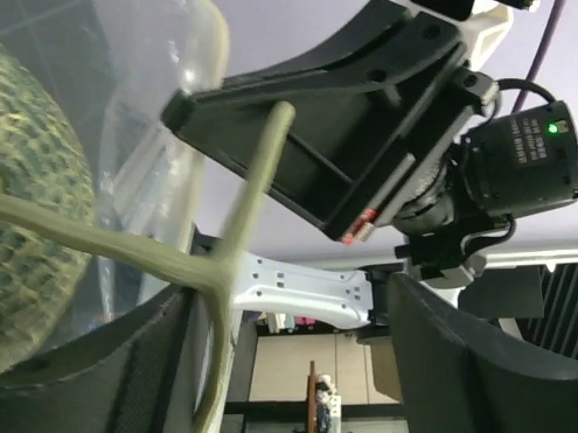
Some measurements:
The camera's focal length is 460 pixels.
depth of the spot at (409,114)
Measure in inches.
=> 7.5 inches
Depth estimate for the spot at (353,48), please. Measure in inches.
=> 7.6 inches
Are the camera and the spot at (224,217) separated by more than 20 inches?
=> Yes
